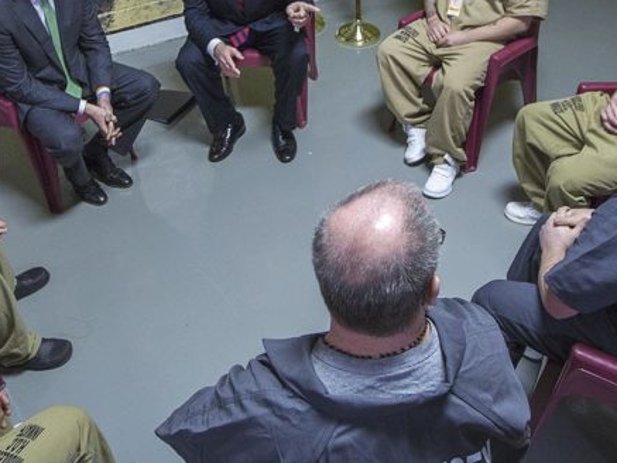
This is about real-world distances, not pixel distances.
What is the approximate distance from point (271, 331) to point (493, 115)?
69.5 inches

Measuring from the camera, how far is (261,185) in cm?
312

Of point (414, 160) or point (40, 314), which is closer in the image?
point (40, 314)

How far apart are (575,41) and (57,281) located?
3.23m

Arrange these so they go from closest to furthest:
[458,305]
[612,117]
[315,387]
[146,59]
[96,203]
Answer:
[315,387] < [458,305] < [612,117] < [96,203] < [146,59]

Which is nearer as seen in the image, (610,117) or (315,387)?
(315,387)

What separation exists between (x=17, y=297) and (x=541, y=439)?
6.37 ft

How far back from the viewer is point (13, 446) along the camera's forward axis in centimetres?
160

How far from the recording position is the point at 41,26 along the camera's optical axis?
8.89ft

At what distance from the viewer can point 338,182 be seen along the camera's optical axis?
3099 millimetres

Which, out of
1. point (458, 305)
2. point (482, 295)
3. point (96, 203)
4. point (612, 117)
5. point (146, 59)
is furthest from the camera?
point (146, 59)

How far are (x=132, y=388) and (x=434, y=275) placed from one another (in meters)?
1.46

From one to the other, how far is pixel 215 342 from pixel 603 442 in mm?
1263

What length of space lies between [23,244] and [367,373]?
2.18 m

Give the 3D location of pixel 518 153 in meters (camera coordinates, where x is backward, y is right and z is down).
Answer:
(-2.78, 0.87, -0.34)

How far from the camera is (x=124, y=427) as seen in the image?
2176mm

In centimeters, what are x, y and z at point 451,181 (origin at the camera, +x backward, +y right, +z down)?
(-301, 64, -24)

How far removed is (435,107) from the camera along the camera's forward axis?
2.93 metres

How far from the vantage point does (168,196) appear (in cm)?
309

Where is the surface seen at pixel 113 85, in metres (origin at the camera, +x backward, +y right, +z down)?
(-3.06, -0.94, -0.71)

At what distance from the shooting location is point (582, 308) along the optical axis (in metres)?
1.60

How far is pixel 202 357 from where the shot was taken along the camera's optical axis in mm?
2374
